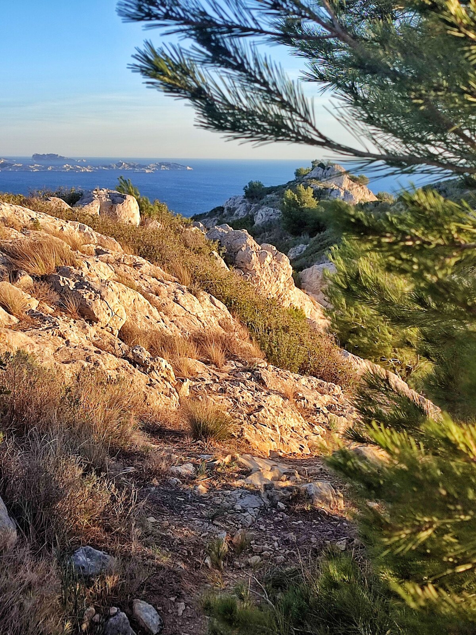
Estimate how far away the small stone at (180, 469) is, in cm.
437.1
